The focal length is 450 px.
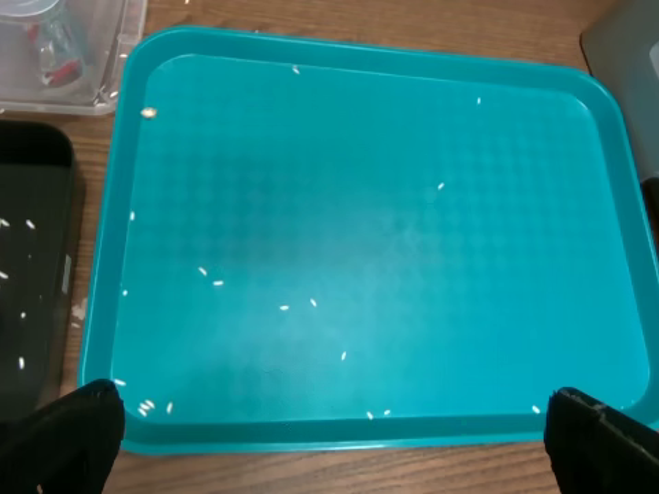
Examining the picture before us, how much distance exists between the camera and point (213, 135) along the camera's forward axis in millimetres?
334

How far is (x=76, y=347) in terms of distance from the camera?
0.918 ft

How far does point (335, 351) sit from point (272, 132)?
0.559ft

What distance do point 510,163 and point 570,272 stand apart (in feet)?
0.327

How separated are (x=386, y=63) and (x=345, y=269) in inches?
7.10

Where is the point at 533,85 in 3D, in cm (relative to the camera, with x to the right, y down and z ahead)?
(18.2, -14.4, 39.3)

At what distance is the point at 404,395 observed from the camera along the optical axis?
0.982ft

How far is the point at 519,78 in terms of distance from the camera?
0.388 metres

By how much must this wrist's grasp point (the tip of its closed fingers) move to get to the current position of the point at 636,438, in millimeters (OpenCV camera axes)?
(48, -4, -26)

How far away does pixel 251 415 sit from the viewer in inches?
11.09

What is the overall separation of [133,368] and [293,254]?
125mm

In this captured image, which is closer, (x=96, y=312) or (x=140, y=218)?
(x=96, y=312)

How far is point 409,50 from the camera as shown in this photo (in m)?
0.370

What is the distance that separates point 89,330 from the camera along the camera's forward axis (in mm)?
269

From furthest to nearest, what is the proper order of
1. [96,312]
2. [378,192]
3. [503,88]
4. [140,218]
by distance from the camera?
[503,88]
[378,192]
[140,218]
[96,312]

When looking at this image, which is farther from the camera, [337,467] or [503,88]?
[503,88]

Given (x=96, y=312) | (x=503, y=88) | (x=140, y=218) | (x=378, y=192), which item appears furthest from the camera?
(x=503, y=88)

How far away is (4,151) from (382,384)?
0.964 ft

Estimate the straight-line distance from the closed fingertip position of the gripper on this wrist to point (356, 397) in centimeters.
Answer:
21.0

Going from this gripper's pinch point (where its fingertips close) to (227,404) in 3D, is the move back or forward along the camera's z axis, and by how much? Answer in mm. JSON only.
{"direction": "forward", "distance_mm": 186}

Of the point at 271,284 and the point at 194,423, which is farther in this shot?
the point at 271,284

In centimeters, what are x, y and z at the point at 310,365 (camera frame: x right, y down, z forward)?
(-1.2, 7.9, 29.6)

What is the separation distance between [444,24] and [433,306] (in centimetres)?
26.4

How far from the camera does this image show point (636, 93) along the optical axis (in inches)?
14.78

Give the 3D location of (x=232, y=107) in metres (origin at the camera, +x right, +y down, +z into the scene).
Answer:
(-0.074, -0.107, 0.343)

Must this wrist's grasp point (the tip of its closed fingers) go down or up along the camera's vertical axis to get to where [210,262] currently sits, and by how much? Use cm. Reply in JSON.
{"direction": "up", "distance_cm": 2.3}

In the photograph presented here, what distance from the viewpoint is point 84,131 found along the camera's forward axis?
1.056 feet
